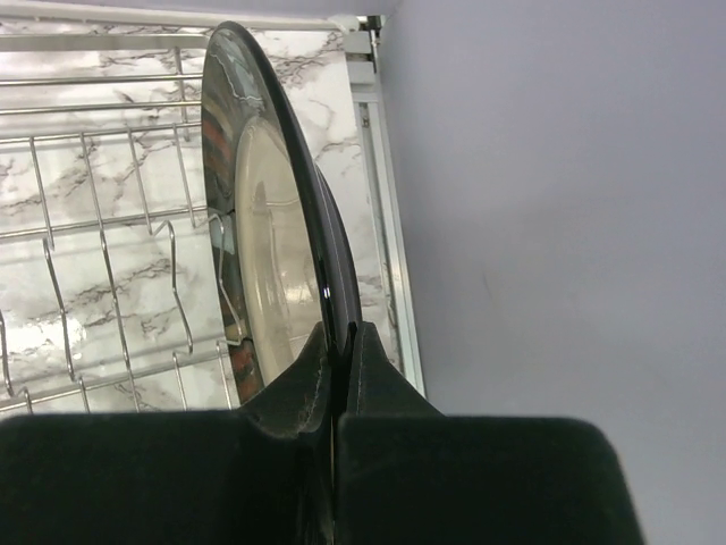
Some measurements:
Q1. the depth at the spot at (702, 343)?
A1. about 18.3cm

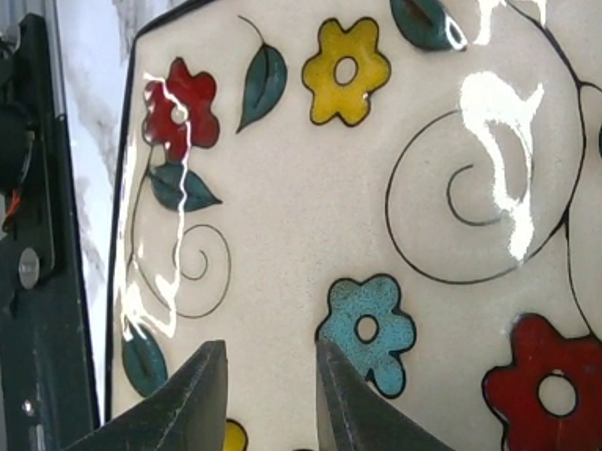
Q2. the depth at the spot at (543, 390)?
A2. about 14.2cm

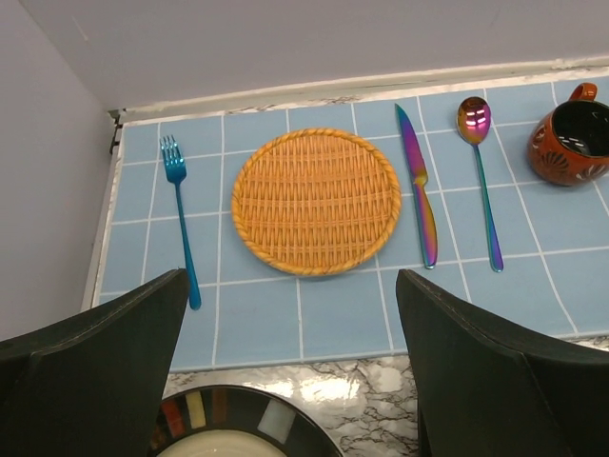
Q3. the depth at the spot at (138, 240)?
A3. about 41.4cm

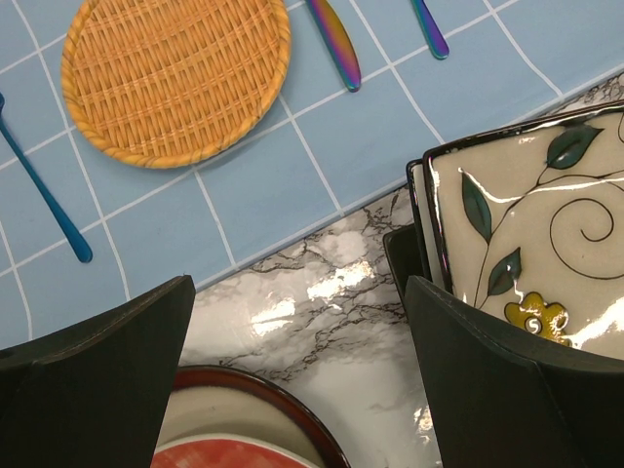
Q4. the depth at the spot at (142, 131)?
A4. about 28.1cm

